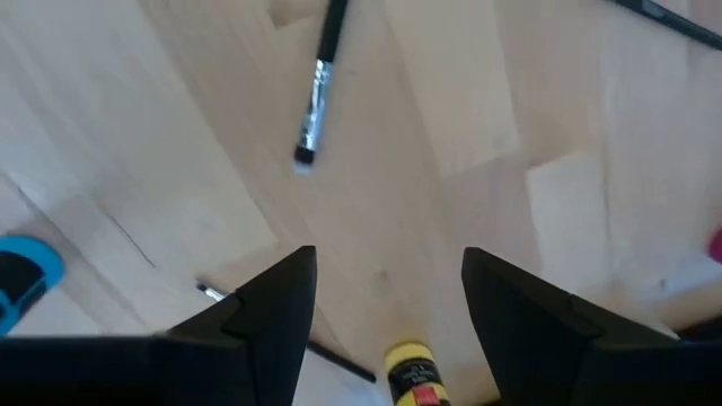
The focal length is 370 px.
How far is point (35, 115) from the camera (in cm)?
15.9
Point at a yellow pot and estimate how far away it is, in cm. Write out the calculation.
Pixel: (412, 376)
Opposite edges: (389, 383), (437, 371)
Span in the image = √((437 - 389)² + (383 - 371)²) = 49 px
Physical span ≈ 3.2 cm
Depth = focal length · physical span / span in the image = 370 · 3.2 / 49 = 24.2 cm
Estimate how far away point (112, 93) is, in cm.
15.9
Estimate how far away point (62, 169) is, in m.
0.170
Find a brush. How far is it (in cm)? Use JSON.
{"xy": [318, 82], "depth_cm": 16.7}
